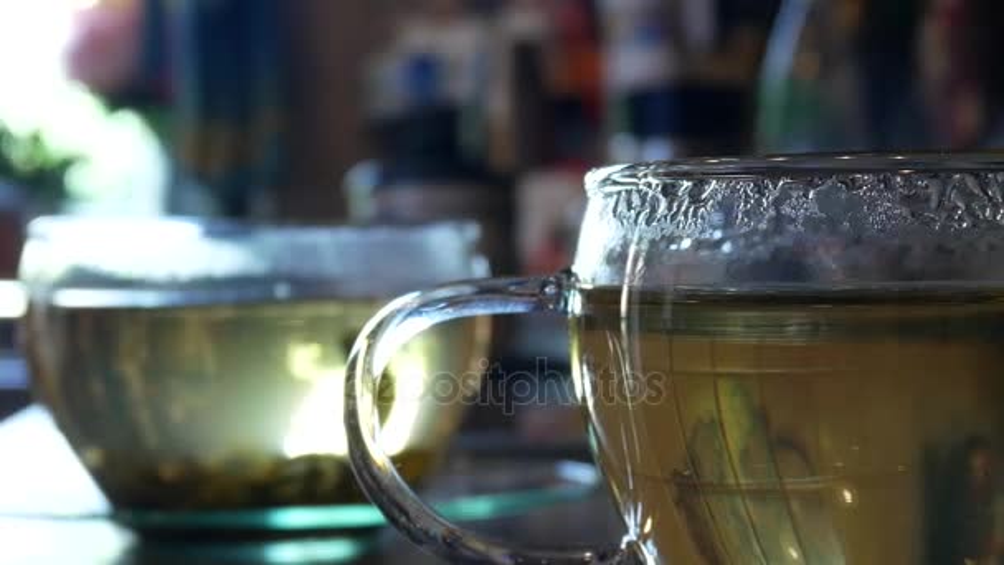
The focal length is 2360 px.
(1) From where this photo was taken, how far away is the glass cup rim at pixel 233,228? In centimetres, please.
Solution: 49.7 cm.
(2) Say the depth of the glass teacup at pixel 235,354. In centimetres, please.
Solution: 47.0 cm.
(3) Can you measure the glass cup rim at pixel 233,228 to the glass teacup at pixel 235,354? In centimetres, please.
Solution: 3.7 cm.
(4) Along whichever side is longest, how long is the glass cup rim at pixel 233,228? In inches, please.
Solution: 3.7 in.
